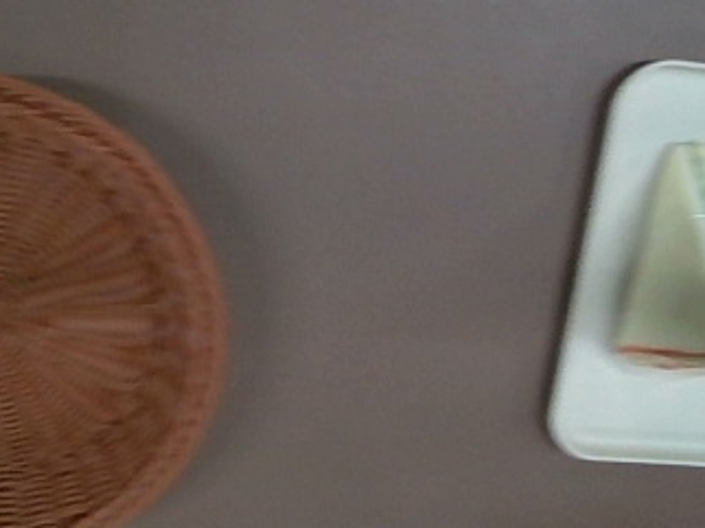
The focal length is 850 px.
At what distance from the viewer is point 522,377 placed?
22.74 inches

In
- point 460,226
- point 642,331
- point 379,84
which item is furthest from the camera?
point 642,331

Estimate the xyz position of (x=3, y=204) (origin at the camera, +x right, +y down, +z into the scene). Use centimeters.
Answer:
(-20.3, -3.4, 47.3)

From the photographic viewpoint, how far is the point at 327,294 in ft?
1.764

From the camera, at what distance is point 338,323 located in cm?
54.4

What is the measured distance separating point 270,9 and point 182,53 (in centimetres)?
5.7

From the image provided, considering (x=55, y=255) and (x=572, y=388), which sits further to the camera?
(x=572, y=388)

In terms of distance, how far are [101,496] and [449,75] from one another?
32.7 centimetres

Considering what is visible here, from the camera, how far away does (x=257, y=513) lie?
22.50 inches

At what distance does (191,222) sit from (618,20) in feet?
0.929

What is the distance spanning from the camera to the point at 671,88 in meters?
0.537

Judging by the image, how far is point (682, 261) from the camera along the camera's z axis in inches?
22.39

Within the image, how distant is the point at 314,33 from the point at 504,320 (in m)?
0.220

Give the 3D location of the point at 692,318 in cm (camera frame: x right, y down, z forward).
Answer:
(21.8, 3.4, 57.9)

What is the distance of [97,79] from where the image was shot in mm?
475

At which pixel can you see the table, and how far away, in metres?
(384,266), 0.539 metres

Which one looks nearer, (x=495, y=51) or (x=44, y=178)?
(x=44, y=178)

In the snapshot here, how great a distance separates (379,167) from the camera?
521mm
